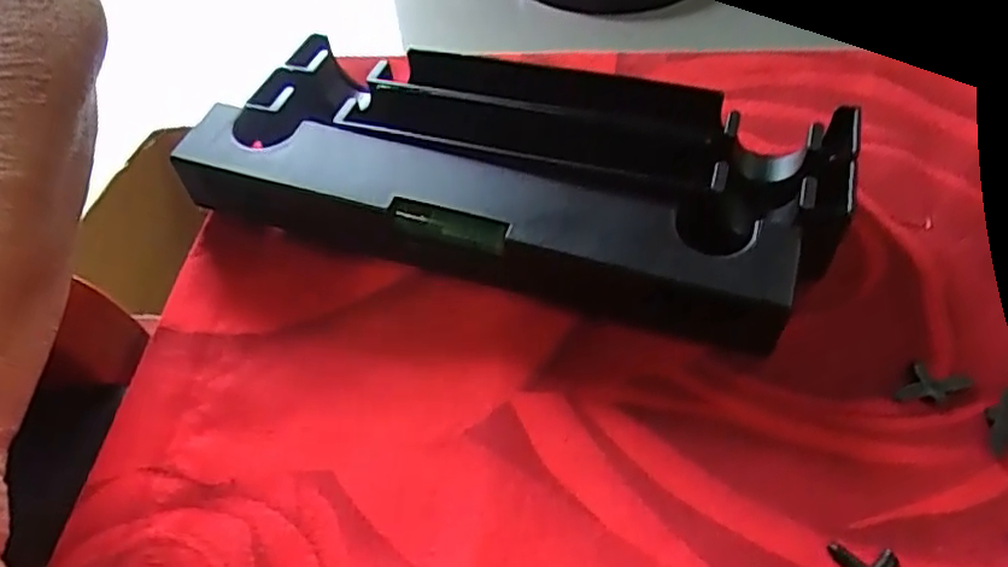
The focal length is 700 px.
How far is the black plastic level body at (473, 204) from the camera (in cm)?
23.0
